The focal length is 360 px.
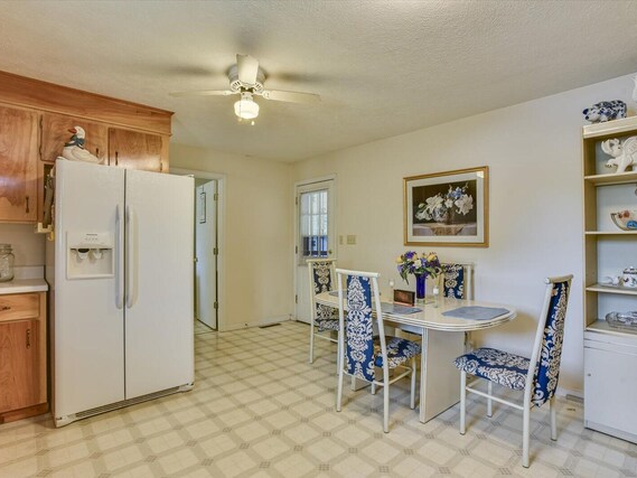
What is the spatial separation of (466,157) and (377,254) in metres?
1.46

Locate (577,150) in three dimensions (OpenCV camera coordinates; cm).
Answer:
(197, -67, 267)

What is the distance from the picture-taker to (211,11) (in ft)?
6.06

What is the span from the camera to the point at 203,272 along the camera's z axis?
5.23 m

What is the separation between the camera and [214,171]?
4.70 m

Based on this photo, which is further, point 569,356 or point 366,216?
point 366,216

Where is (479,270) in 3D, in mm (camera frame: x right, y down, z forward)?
(1486, 288, 3253)

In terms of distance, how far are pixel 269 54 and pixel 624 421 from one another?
3.13m

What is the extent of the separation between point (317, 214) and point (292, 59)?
9.46 feet

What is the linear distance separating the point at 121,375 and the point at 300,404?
1309 mm

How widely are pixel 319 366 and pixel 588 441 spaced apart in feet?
6.94

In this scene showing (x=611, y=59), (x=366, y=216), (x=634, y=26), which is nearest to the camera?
(x=634, y=26)

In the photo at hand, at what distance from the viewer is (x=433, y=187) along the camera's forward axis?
362 cm

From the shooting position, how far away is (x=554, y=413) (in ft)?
7.05

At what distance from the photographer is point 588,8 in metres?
1.75

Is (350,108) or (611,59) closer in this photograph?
(611,59)

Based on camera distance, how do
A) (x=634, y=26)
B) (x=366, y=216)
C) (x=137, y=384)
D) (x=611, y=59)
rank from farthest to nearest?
(x=366, y=216) → (x=137, y=384) → (x=611, y=59) → (x=634, y=26)

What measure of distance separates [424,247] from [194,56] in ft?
8.79

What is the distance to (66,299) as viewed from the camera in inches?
95.6

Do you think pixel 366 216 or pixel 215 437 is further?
pixel 366 216

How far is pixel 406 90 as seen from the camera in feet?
9.05

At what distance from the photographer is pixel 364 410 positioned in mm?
2592

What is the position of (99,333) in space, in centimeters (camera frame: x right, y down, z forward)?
(-152, 65, 254)
